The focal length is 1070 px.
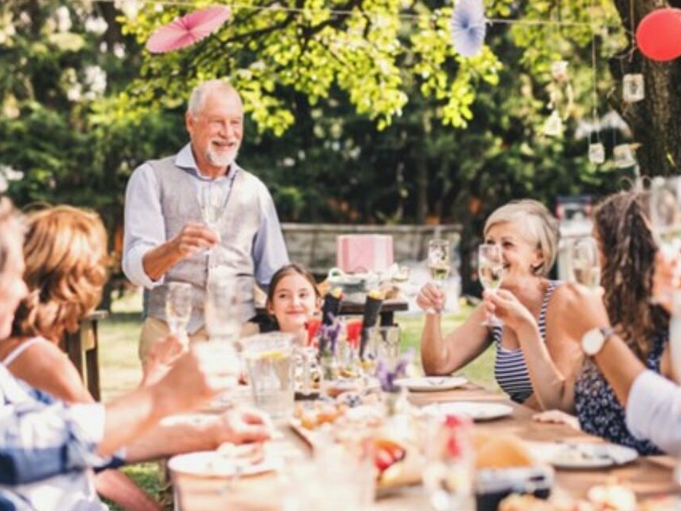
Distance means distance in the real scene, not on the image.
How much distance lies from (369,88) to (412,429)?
22.8 ft

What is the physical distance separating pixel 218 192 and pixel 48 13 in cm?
1456

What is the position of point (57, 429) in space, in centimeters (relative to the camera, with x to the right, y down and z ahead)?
(-54, 33, 203)

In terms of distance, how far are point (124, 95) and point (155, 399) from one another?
7.48 meters

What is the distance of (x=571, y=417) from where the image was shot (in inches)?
119

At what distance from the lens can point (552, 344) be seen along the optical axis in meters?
3.71

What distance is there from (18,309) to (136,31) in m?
7.18

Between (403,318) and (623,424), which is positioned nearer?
(623,424)

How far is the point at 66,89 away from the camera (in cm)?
1799

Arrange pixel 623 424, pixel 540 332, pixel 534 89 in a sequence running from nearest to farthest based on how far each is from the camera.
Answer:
pixel 623 424 → pixel 540 332 → pixel 534 89

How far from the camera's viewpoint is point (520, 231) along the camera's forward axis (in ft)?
13.3

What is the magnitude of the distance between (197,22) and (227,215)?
2.08 meters

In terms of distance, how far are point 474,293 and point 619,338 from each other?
16.5 meters

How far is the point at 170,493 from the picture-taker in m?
4.21

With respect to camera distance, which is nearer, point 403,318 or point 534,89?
point 403,318

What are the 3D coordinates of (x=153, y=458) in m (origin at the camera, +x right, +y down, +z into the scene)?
(-0.47, 0.51, 2.66)

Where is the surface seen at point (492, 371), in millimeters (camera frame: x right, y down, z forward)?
(1451, 1111, 10297)

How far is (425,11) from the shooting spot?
698 inches

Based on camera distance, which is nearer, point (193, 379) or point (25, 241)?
point (193, 379)

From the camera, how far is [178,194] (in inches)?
183

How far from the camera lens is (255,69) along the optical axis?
914 cm

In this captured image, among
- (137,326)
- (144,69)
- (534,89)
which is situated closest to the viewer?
(144,69)

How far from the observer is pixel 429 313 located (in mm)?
3985
